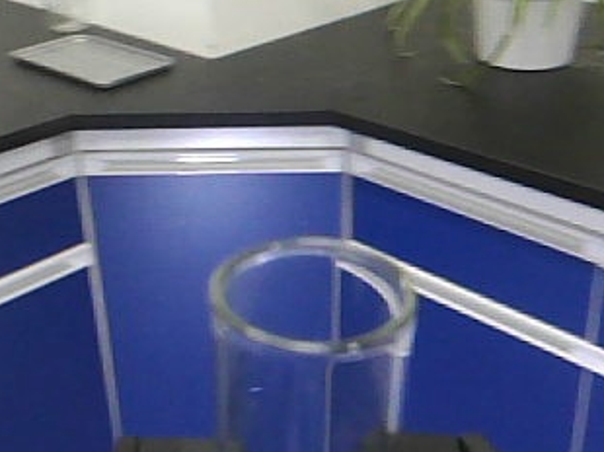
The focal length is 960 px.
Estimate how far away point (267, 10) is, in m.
1.532
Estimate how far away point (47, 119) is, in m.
1.263
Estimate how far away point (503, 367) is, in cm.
127.7
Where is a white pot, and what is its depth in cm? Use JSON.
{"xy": [542, 45], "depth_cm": 138.6}
